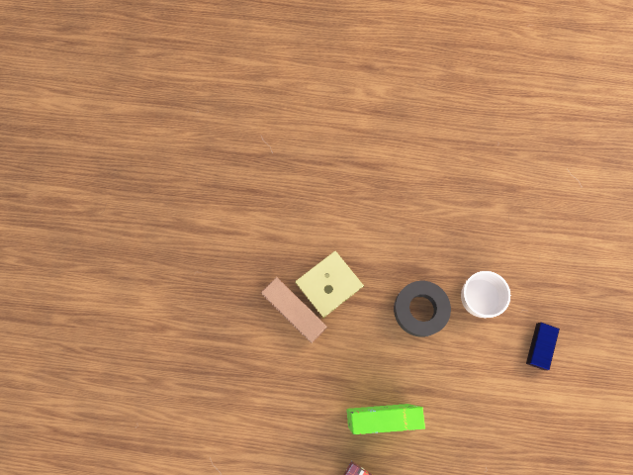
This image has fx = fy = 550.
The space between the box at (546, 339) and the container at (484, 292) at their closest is 4.5 cm.
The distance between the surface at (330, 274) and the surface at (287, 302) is 6.3 cm.
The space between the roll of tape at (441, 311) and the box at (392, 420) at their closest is 7.8 cm.
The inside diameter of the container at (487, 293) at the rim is 4.9 cm.
